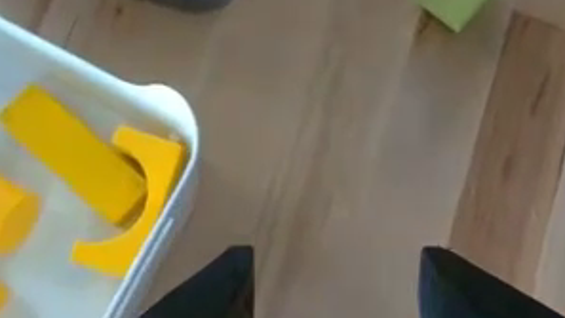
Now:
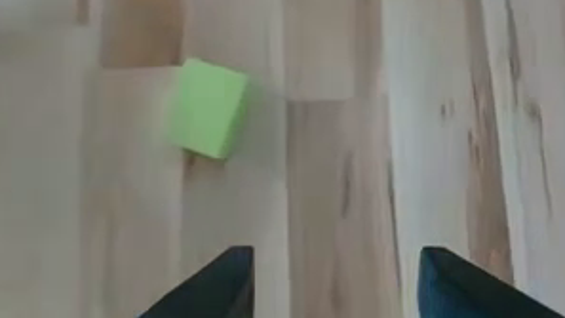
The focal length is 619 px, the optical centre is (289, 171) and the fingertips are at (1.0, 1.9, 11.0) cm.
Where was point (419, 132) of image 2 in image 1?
out of view
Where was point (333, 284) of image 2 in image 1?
[507, 161]
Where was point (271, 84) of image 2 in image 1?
out of view
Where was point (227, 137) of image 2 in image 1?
[470, 18]
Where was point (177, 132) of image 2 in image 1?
out of view
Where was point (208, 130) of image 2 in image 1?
[458, 7]
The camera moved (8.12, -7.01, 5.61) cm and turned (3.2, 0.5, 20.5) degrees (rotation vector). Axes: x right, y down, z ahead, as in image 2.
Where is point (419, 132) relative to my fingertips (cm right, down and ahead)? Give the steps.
In image 1: out of view, so can't triangulate
Depth by eye ≈ 26.0 cm
Right of the camera = (x - centre x) · depth / focal length = (419 - 289) · 26.0 / 619 = 5.5 cm
Down from the camera = (y - centre y) · depth / focal length = (132 - 171) · 26.0 / 619 = -1.6 cm
Offset = (right, down, depth) - fingertips = (5.5, -1.6, 26.0) - (1.0, 1.9, 11.0) = (4.5, -3.5, 15.0) cm
Would the fingertips close on that exact spot? no
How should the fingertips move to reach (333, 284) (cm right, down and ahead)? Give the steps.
In image 1: (507, 161)
Lens distortion: small
Without the rotation = (507, 161) rotated by (-3.2, -0.5, -20.5) degrees = (489, 120)
Shift in y = 120 - 284 = -164 px
Pixels from centre = 120 - 171 = -51 px
Depth = (focal length · move down - pixels from centre · move ahead) / shift = (619 · (-7.01) - (-51) · 5.61) / (-164) = (-4339.19 - (-286.11)) / (-164) = -4053.08 / (-164) = 24.7 cm
Right of the camera = (x - centre x) · depth / focal length = (333 - 289) · 24.7 / 619 = 1.8 cm
Down from the camera = (y - centre y) · depth / focal length = (284 - 171) · 24.7 / 619 = 4.5 cm
Offset = (right, down, depth) - fingertips = (1.8, 4.5, 24.7) - (1.0, 1.9, 11.0) = (0.8, 2.6, 13.7) cm
Would the fingertips close on that exact spot? no
